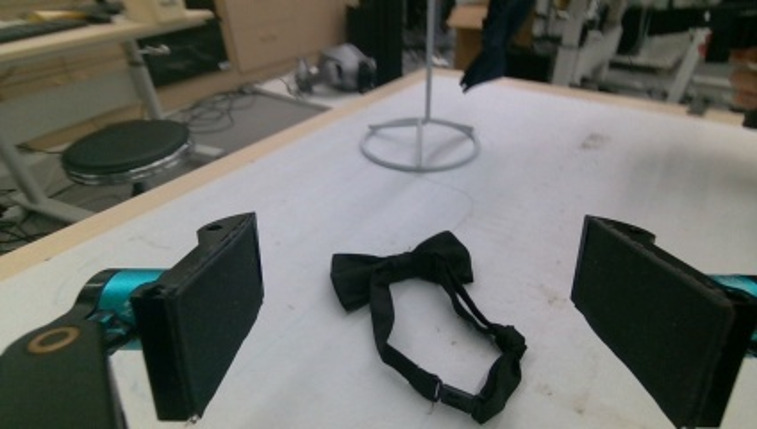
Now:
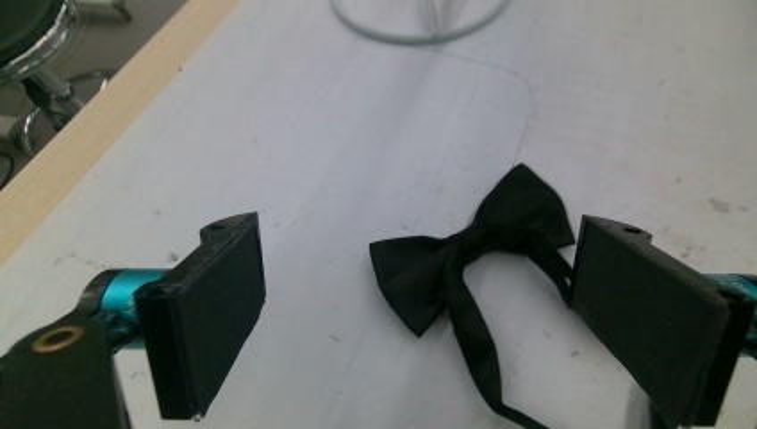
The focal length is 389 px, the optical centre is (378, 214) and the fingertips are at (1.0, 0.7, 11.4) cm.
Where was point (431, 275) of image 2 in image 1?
[365, 276]
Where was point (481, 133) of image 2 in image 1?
[431, 218]
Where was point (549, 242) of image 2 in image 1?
[452, 275]
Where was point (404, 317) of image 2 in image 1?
[340, 295]
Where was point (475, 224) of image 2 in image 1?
[406, 253]
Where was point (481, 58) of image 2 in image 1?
[445, 183]
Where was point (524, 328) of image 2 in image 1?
[422, 323]
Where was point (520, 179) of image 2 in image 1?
[444, 238]
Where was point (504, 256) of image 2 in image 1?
[423, 282]
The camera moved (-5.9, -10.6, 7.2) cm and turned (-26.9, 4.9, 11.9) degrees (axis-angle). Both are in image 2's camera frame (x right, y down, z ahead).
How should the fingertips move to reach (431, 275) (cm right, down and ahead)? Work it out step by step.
In image 1: (365, 276)
Lens distortion: small
With the camera's turn undone = (365, 276) rotated by (26.9, -4.9, -11.9) degrees = (324, 95)
Disparity in y = 95 − 275 = -180 px
Pixels from centre = 95 − 214 = -119 px
Depth = (focal length × move down − pixels from centre × move ahead) / disparity = (389 × (-10.6) − (-119) × 7.2) / (-180) = (-4123.4 − (-856.8)) / (-180) = -3266.6 / (-180) = 18.1 cm
Right of the camera = (x − centre x) × depth / focal length = (431 − 378) × 18.1 / 389 = 2.5 cm
Down from the camera = (y − centre y) × depth / focal length = (275 − 214) × 18.1 / 389 = 2.8 cm
Offset = (right, down, depth) − fingertips = (2.5, 2.8, 18.1) − (1.0, 0.7, 11.4) = (1.5, 2.1, 6.7) cm
Between the fingers? no
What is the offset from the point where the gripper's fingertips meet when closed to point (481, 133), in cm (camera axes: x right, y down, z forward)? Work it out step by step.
In image 1: (431, 218)
Lens distortion: small
With the camera's turn undone = (431, 218) rotated by (26.9, -4.9, -11.9) degrees = (380, 14)
Disparity in y = 14 − 133 = -119 px
Pixels from centre = 14 − 214 = -200 px
Depth = (focal length × move down − pixels from centre × move ahead) / disparity = (389 × (-10.6) − (-200) × 7.2) / (-119) = (-4123.4 − (-1440)) / (-119) = -2683.4 / (-119) = 22.5 cm
Right of the camera = (x − centre x) × depth / focal length = (481 − 378) × 22.5 / 389 = 6.0 cm
Down from the camera = (y − centre y) × depth / focal length = (133 − 214) × 22.5 / 389 = -4.7 cm
Offset = (right, down, depth) − fingertips = (6.0, -4.7, 22.5) − (1.0, 0.7, 11.4) = (5.0, -5.4, 11.1) cm
Between the fingers? no
